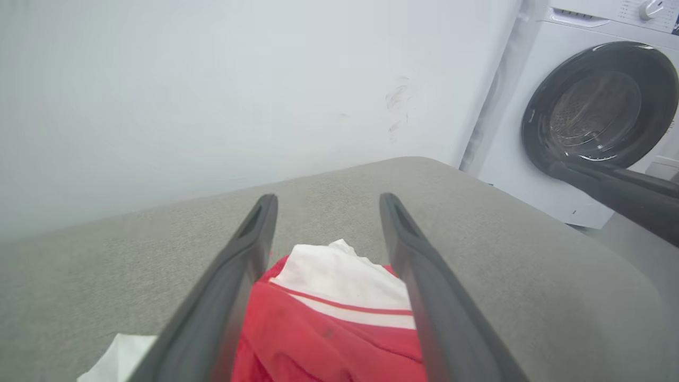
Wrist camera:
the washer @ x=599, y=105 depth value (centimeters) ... 92
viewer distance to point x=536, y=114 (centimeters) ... 97
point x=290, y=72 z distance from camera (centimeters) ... 54
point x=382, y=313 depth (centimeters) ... 20
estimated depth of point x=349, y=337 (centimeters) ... 17
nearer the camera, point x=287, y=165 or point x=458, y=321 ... point x=458, y=321
